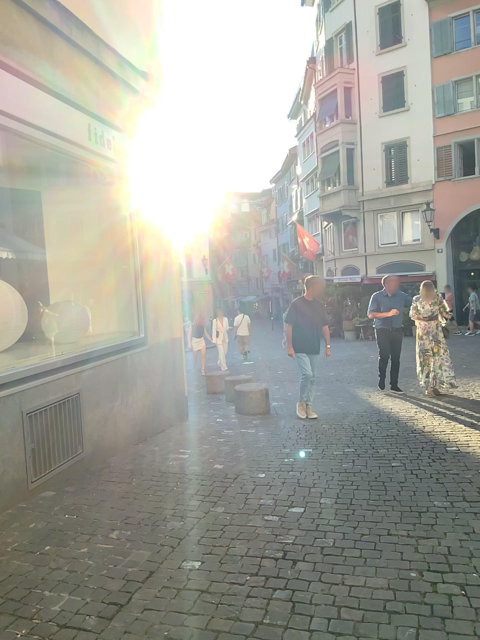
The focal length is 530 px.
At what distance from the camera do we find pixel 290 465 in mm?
4668

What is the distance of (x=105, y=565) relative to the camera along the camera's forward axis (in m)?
2.88

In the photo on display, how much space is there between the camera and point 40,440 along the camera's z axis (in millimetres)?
4078

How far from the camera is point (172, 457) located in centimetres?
492

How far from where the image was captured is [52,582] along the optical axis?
2.70m

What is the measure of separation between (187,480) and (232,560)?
144 cm

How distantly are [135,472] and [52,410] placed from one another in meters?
0.86

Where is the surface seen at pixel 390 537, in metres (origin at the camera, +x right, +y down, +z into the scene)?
(0.88, 1.31, 3.11)

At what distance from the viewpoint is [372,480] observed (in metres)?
4.16

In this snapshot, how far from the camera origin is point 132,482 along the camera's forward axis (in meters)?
4.21

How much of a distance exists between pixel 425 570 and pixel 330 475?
164cm

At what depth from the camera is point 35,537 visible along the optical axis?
3.20 meters

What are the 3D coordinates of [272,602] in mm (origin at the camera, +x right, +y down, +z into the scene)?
(156, 1348, 2479)

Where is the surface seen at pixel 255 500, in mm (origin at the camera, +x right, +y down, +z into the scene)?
(115, 1342, 3822)

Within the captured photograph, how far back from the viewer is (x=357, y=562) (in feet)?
9.28
